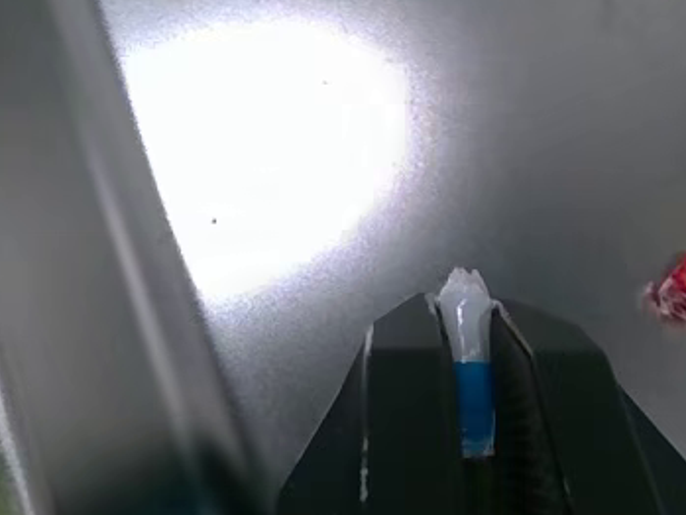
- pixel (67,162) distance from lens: 106 millimeters
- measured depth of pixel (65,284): 98 millimeters
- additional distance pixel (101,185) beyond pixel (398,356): 28 millimeters
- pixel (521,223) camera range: 111 millimeters
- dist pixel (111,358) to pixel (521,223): 59 millimeters
